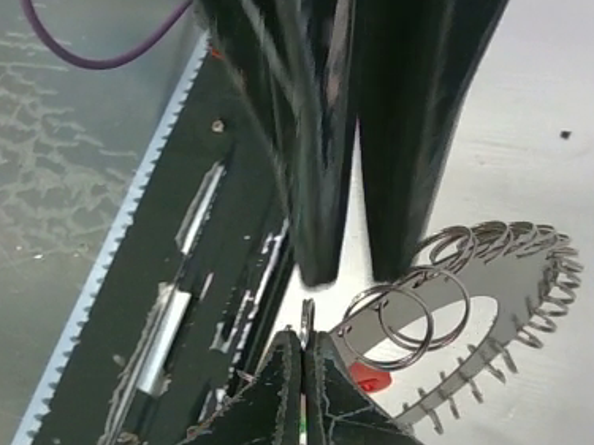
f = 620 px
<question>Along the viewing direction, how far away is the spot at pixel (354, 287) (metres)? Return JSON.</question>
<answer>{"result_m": 0.391}</answer>
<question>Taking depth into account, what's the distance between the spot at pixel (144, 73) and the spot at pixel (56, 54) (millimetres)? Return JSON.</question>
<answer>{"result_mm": 93}</answer>
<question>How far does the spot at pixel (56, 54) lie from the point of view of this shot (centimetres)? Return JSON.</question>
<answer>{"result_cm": 54.6}</answer>
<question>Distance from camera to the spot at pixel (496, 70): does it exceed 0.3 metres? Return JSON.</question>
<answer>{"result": true}</answer>
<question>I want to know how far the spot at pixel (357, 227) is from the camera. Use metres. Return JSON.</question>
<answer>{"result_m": 0.409}</answer>
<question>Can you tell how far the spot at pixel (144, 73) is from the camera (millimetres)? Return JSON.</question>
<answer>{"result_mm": 512}</answer>
